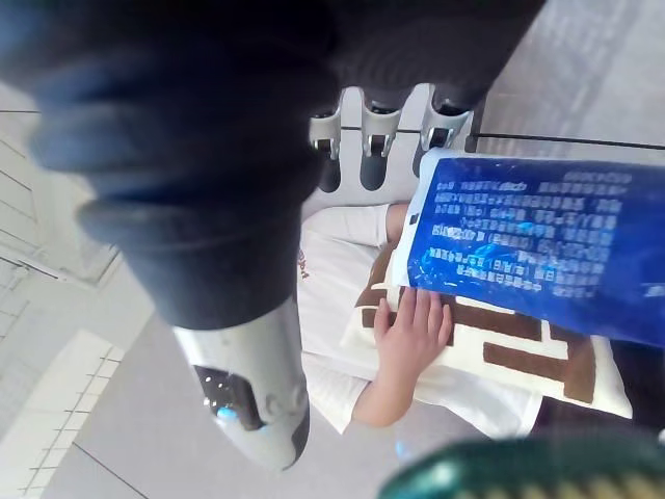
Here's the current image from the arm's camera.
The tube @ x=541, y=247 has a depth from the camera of 11.3 cm.
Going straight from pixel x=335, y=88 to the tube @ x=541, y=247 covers 9.7 cm.
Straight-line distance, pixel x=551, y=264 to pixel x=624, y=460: 6.0 cm.
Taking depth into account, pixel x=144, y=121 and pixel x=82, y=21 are 1.2 cm apart.
